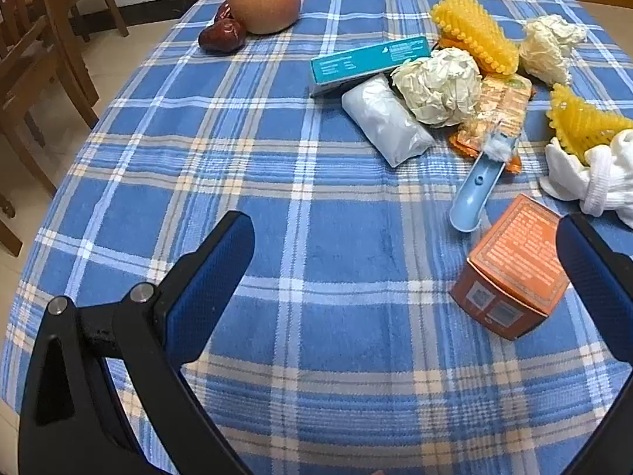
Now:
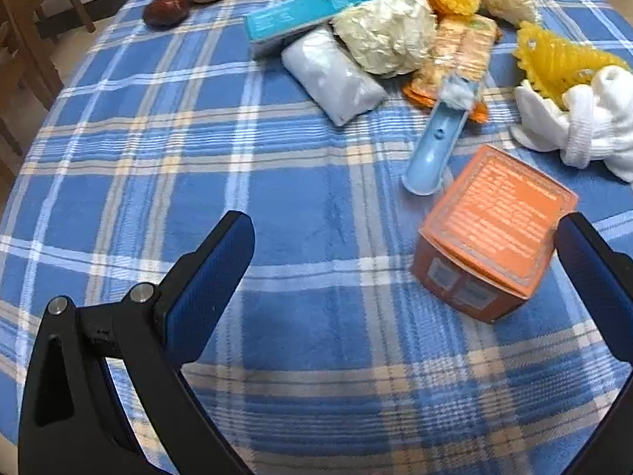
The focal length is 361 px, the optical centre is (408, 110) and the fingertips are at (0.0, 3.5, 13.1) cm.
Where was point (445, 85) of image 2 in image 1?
[488, 140]
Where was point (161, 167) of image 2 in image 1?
[223, 188]
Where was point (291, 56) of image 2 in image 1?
[351, 101]
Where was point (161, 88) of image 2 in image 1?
[220, 113]
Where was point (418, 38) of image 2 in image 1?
[467, 96]
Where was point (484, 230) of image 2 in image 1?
[517, 262]
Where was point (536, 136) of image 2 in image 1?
[560, 187]
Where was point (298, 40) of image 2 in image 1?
[357, 86]
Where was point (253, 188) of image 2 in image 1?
[314, 216]
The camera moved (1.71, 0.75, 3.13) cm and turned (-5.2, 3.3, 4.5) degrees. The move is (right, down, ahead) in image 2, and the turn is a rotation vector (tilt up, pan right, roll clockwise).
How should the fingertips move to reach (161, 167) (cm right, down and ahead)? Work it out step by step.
Same point in image 1: (223, 188)
Lens distortion: too large to triangulate
Depth ≈ 17.1 cm
Right of the camera ≈ -14.3 cm
Down from the camera ≈ 3.3 cm
From the fingertips = (right, down, depth) - fingertips = (-14.3, 3.3, 17.1) - (0.0, 3.5, 13.1) = (-14.3, -0.2, 4.0) cm
Is that point where the fingertips would close? no
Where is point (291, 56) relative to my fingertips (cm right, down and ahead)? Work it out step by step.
Same point in image 1: (351, 101)
Lens distortion: too large to triangulate
Depth ≈ 21.3 cm
Right of the camera ≈ -7.2 cm
Down from the camera ≈ -3.3 cm
From the fingertips = (right, down, depth) - fingertips = (-7.2, -3.3, 21.3) - (0.0, 3.5, 13.1) = (-7.2, -6.8, 8.2) cm
Is that point where the fingertips would close? no
